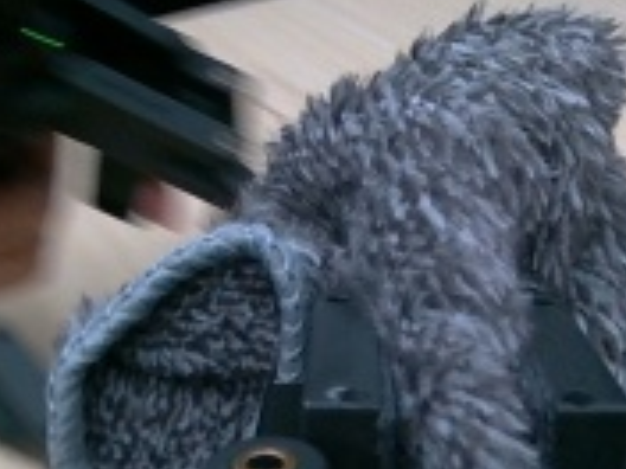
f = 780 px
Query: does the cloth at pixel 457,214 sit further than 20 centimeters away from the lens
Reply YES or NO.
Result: NO
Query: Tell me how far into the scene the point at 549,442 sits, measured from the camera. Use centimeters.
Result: 7.2
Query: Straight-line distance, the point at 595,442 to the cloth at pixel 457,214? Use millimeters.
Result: 30
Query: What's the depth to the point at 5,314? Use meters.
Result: 0.318
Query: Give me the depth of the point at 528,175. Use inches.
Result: 3.7
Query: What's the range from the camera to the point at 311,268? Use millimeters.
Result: 94
